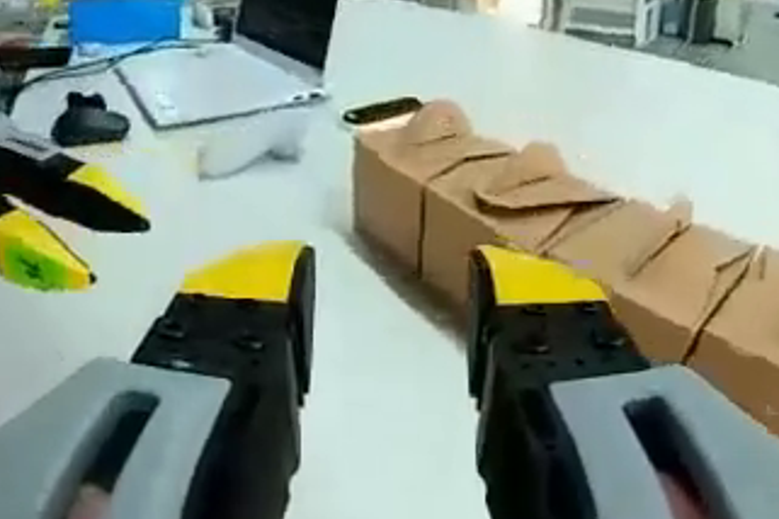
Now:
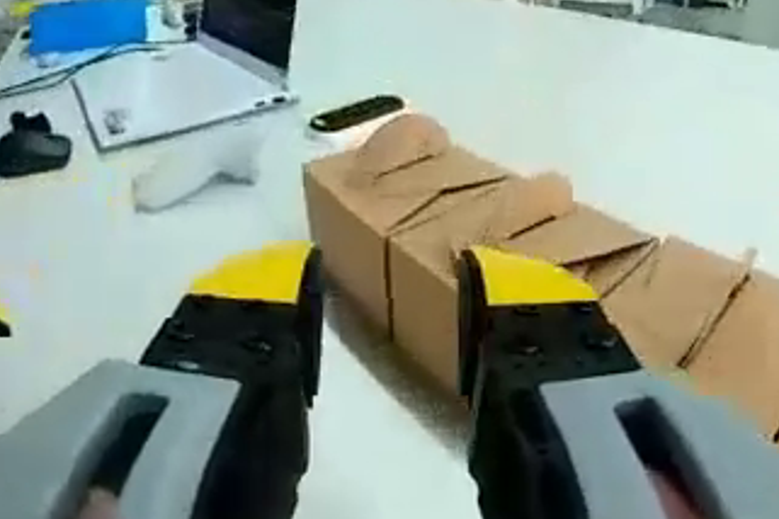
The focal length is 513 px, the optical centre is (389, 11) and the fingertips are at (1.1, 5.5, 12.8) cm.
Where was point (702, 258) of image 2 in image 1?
[654, 212]
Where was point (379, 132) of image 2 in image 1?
[418, 112]
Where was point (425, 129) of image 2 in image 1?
[452, 113]
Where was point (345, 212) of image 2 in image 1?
[391, 170]
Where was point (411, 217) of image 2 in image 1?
[442, 174]
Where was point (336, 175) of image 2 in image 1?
[383, 146]
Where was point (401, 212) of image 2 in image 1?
[435, 170]
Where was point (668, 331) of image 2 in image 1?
[621, 255]
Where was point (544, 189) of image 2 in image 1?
[537, 155]
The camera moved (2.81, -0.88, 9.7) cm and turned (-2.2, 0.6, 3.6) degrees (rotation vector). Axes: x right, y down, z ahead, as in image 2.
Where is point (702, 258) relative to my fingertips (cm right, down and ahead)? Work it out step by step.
In image 1: (654, 212)
Lens distortion: too large to triangulate
Estimated depth ≈ 18.0 cm
Right of the camera ≈ 14.1 cm
Down from the camera ≈ 11.1 cm
From the fingertips = (right, down, depth) − fingertips = (14.1, 11.1, 18.0) − (1.1, 5.5, 12.8) = (13.0, 5.6, 5.2) cm
Between the fingers? no
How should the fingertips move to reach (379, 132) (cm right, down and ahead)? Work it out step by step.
In image 1: (418, 112)
Lens distortion: small
With the camera's turn undone = (418, 112) rotated by (2.2, -0.6, -3.6) degrees = (418, 90)
Disparity in y = 90 − 132 = -42 px
Pixels from centre = 90 − 11 = 79 px
Depth = (focal length × move down − pixels from centre × move ahead) / disparity = (513 × (-0.88) − 79 × 9.7) / (-42) = (-451.44 − 766.3) / (-42) = -1217.74 / (-42) = 29.0 cm
Right of the camera = (x − centre x) × depth / focal length = (379 − 389) × 29.0 / 513 = -0.6 cm
Down from the camera = (y − centre y) × depth / focal length = (132 − 11) × 29.0 / 513 = 6.8 cm
From the fingertips = (right, down, depth) − fingertips = (-0.6, 6.8, 29.0) − (1.1, 5.5, 12.8) = (-1.7, 1.3, 16.2) cm
Between the fingers? no
